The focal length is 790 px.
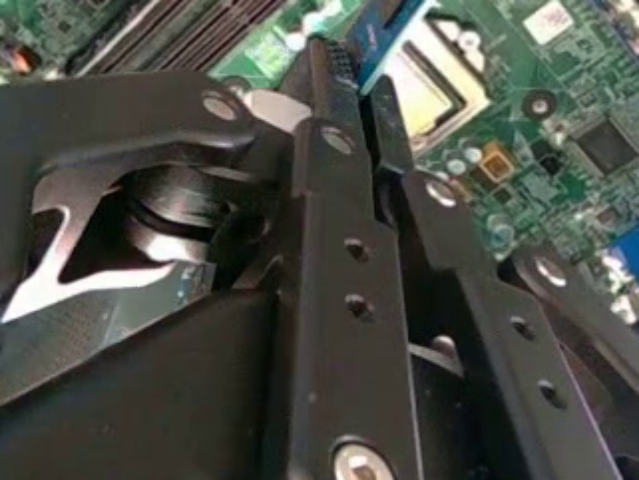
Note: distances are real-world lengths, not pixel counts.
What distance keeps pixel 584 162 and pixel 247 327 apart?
230mm

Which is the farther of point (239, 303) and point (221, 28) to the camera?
point (221, 28)

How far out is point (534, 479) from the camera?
79 mm

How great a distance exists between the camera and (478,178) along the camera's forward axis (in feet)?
0.959

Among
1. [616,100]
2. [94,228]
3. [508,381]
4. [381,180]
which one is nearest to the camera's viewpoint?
[508,381]

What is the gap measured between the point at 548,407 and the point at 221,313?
36 millimetres

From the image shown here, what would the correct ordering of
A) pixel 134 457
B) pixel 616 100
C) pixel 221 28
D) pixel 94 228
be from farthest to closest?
1. pixel 616 100
2. pixel 221 28
3. pixel 94 228
4. pixel 134 457

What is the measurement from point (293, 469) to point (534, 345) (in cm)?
4.2

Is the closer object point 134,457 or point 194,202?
point 134,457

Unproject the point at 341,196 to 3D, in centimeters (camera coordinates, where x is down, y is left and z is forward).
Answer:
(-0.6, -0.3, 11.2)

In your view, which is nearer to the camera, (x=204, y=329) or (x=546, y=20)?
(x=204, y=329)

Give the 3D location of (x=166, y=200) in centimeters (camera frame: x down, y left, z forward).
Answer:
(-0.6, 2.2, 11.4)

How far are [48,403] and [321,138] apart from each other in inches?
2.64

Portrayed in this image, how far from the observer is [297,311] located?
83 mm

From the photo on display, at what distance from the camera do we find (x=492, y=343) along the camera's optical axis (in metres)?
0.094

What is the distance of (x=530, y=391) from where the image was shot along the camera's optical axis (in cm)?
8.9

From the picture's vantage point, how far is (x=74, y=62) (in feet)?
0.831

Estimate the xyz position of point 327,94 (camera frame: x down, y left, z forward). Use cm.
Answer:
(-2.7, -0.1, 14.6)

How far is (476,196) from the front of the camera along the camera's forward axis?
29.8 cm

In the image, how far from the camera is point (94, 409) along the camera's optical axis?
0.070m

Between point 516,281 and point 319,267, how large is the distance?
42 millimetres

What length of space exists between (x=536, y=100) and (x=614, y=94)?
2.7 centimetres

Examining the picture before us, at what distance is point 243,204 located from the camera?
0.117 m
